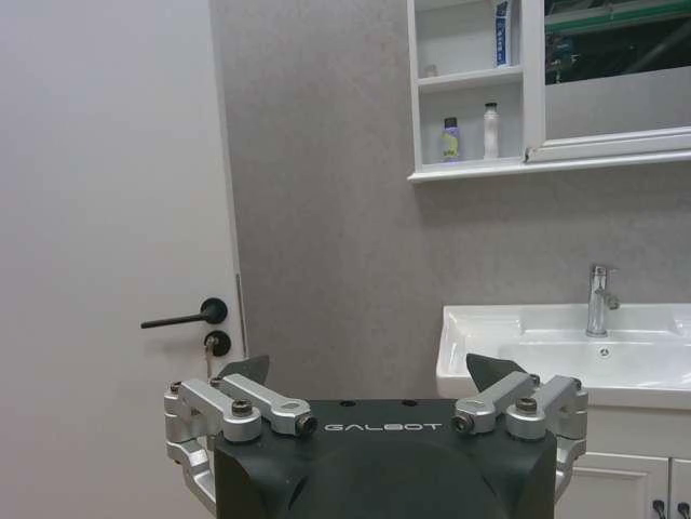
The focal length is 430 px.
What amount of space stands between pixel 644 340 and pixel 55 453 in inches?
10.50

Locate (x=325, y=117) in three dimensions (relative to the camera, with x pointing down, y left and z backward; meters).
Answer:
(-0.092, 0.012, -0.266)

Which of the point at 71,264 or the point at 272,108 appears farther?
the point at 272,108

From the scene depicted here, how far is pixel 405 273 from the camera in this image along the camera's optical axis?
0.266 meters

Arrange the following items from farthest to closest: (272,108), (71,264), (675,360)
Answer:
(272,108) → (675,360) → (71,264)

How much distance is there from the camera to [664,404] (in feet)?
0.515

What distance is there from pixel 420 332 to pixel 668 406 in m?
0.134

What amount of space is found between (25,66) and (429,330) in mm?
227

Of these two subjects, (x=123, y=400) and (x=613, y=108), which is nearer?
(x=123, y=400)

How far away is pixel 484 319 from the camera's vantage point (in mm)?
253

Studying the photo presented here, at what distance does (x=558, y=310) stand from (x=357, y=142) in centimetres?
15.6

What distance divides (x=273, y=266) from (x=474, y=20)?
192 millimetres

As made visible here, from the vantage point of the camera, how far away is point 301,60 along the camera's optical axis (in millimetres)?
262

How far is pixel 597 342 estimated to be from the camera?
0.231 metres

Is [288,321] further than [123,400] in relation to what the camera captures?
Yes

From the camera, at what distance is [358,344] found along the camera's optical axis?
279 millimetres

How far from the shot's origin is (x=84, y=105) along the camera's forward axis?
0.368ft

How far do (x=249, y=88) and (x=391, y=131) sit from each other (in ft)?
0.321

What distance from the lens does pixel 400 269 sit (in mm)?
267

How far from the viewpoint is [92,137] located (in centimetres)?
11.4

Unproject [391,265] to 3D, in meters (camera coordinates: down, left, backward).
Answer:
(0.001, -0.029, -0.268)

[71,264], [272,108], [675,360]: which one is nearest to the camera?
[71,264]

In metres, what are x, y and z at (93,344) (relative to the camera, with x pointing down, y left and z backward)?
(0.023, 0.071, -0.119)
